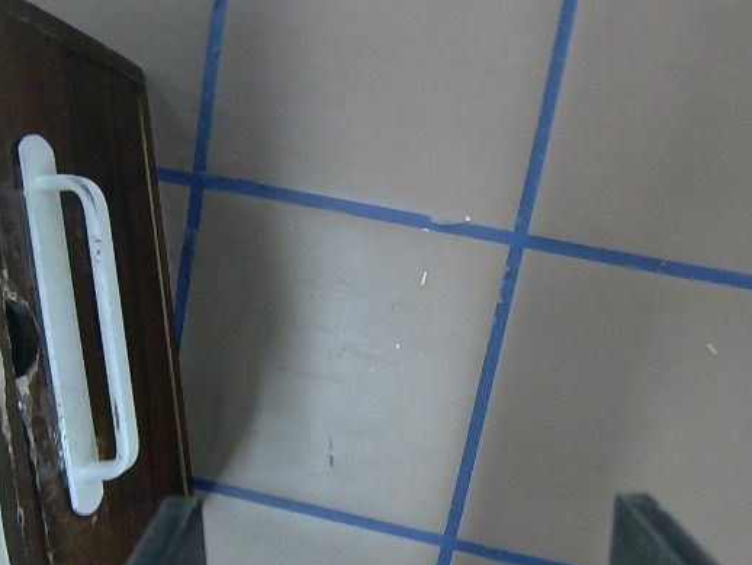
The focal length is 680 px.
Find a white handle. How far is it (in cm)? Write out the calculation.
Location: (86, 471)
Edge pixels: (62, 174), (105, 479)
Size in pixels = √((105 − 62)² + (479 − 174)²) = 308 px
True size ≈ 16.0 cm
Distance = focal length × true size / size in pixels = 680 × 16.0 / 308 = 35.3 cm
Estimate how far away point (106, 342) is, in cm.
35.2
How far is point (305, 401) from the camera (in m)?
0.51
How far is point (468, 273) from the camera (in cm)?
48.2
